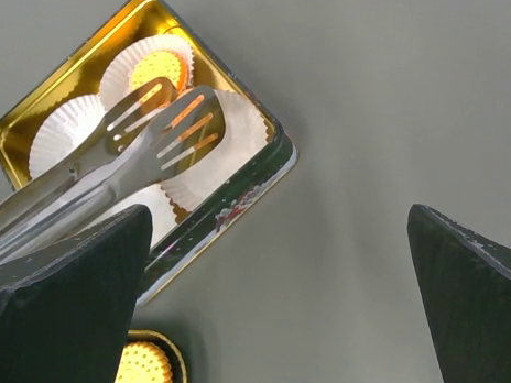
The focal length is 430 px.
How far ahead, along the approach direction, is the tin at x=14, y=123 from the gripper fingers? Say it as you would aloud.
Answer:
fifteen centimetres
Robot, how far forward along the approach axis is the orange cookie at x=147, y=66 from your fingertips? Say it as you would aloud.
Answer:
twenty centimetres
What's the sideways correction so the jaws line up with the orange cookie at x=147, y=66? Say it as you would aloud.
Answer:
left eleven centimetres
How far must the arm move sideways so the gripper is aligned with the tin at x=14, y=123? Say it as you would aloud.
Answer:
left twenty-one centimetres
